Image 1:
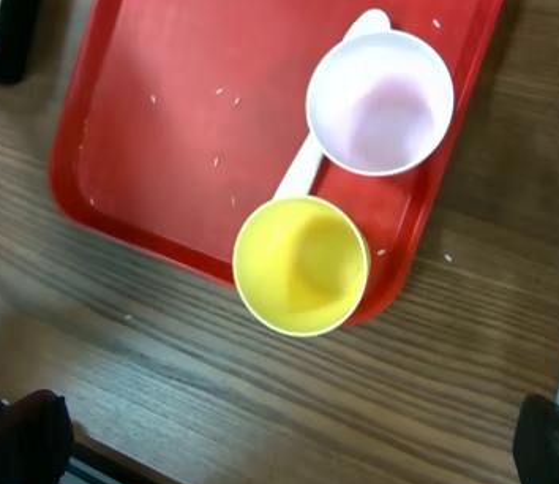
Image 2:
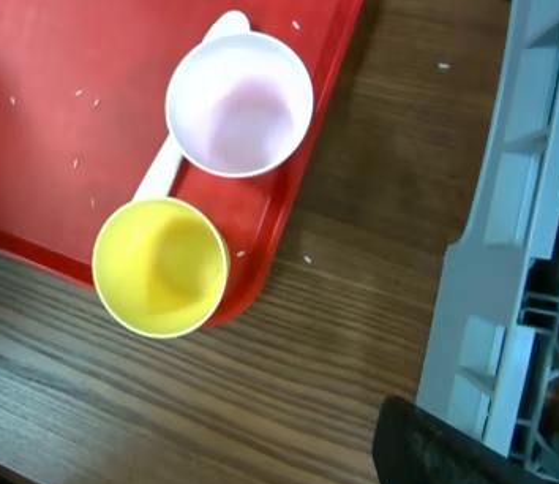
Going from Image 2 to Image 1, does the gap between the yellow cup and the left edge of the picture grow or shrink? Grow.
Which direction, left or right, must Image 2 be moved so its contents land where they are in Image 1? Right.
